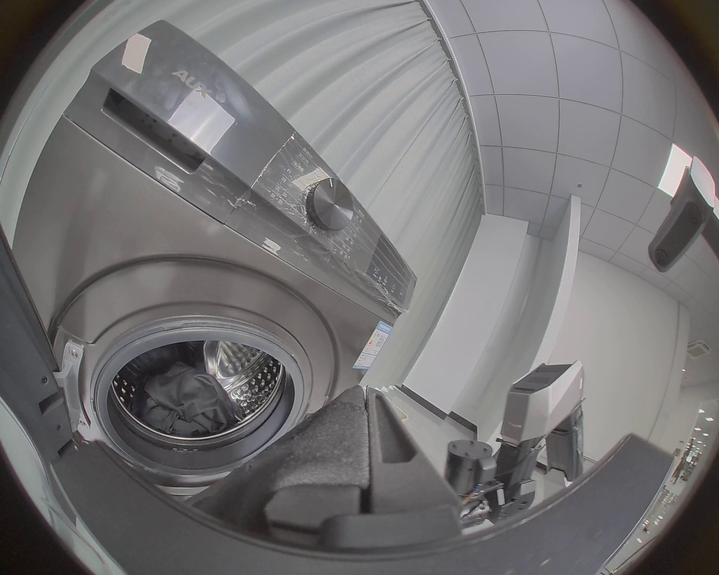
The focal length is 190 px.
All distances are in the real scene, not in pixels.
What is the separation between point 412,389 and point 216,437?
2473mm

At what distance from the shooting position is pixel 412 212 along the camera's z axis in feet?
4.274

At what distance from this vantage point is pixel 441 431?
63.71 inches

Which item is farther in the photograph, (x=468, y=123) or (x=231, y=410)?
(x=468, y=123)

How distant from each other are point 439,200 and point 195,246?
1.767m

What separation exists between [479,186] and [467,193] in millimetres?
559

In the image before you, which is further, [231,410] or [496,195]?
[496,195]

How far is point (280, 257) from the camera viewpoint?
0.202 m

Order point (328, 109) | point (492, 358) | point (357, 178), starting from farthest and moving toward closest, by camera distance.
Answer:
point (492, 358)
point (357, 178)
point (328, 109)

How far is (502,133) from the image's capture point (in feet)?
4.621

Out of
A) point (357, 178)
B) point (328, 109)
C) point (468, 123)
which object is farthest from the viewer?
point (468, 123)

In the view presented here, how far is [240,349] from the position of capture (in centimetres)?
46.6

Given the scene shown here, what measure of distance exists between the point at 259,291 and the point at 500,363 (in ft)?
9.165

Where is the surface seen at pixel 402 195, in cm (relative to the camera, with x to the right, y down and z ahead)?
(27.3, -58.9, 117.5)

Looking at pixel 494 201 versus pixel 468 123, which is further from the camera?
pixel 494 201

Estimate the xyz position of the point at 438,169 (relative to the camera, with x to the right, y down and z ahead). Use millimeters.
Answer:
(648, -966, 1380)

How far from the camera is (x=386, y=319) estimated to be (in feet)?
1.308

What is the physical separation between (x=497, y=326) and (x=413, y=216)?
1.951 metres

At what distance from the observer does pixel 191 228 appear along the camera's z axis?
0.435 feet

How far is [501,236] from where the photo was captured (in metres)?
2.470

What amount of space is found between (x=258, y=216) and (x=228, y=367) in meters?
0.500

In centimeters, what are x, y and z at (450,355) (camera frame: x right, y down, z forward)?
(115.8, 87.3, 226.2)

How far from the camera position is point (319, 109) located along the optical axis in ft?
2.102
